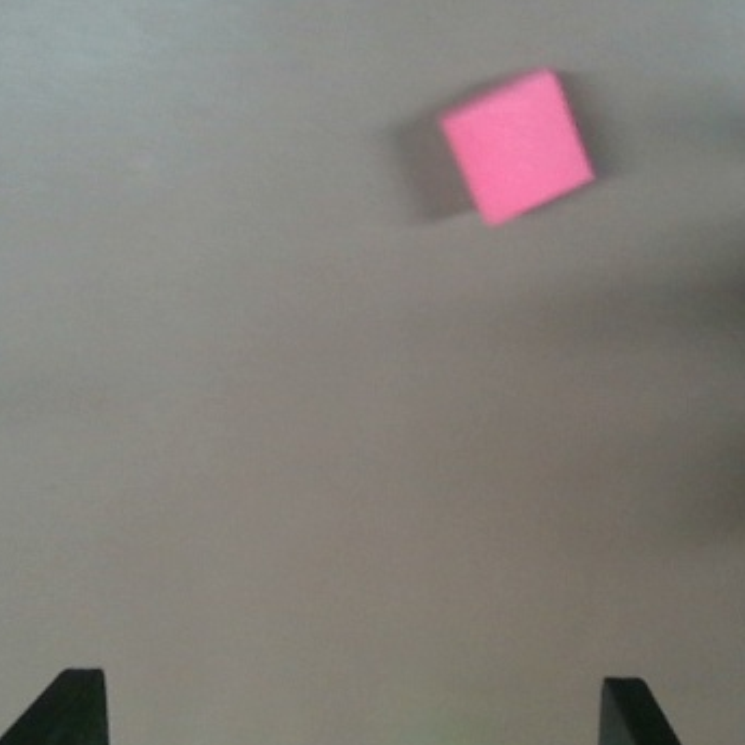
is the pink cube over 30 mm wide
True or false?
True
Give the depth of the pink cube relative to the camera.
Approx. 425 mm
